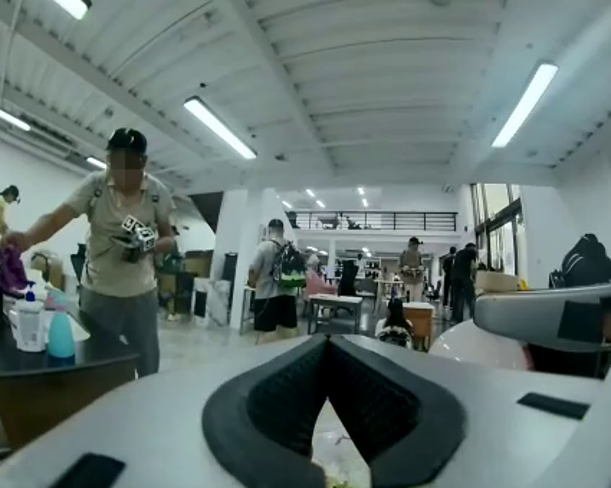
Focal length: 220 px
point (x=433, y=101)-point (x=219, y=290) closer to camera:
Point (x=433, y=101)
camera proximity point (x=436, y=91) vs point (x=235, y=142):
Point (x=436, y=91)
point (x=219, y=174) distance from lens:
4.1 metres
